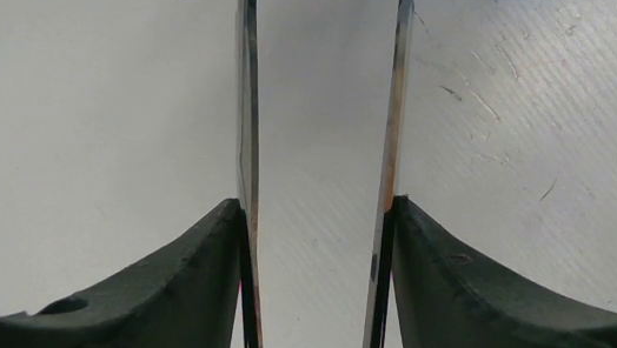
- the spot at pixel [538, 323] z distance from camera: 6 centimetres
- proximity winner the spot at pixel [471, 75] vs the spot at pixel [184, 274]: The spot at pixel [184, 274]
- the spot at pixel [555, 140] depth (from camera): 24 centimetres
- the spot at pixel [384, 111] observed depth: 26 centimetres
- measured distance the spot at pixel [471, 75] to the spot at pixel [184, 274]: 20 centimetres
